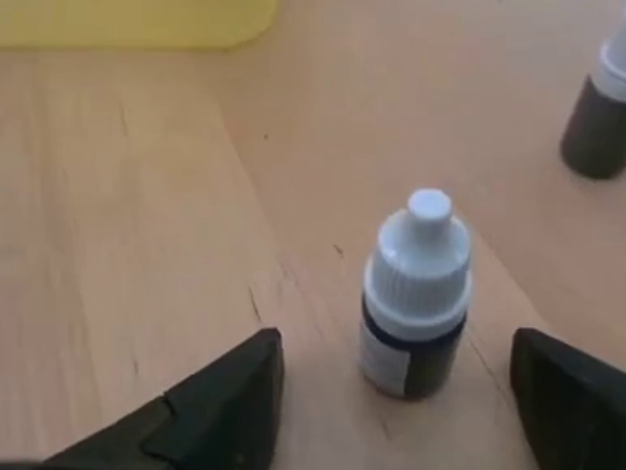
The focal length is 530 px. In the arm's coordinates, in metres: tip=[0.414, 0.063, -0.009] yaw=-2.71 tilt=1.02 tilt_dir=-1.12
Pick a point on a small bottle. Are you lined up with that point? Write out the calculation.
Small bottle: pixel (417, 294)
Where the gripper would land if lowered vertically: (399, 363)
Error right in the image ≈ 0.000 m
Error up in the image ≈ -0.009 m, after correcting for the viewing angle (in raw pixels, the point is above the landing spot)
Image right, in the arm's axes = (cos(yaw), sin(yaw)) = (cos(-2.71), sin(-2.71)) = (-0.908, -0.418)
Image up, in the arm's axes = (-sin(yaw), cos(yaw)) = (0.418, -0.908)
Move = error right * image right + error up * image up = 0.000 * (-0.908, -0.418) + (-0.009) * (0.418, -0.908) = (-0.004, 0.008) m
Target = tip + move = (0.414, 0.063) + (-0.004, 0.008) = (0.410, 0.071) m
Length of the move = sqrt((-0.004)^2 + 0.008^2) = 0.009 m
Lined up (within 0.02 m)? 0.009 < 0.02, so yes
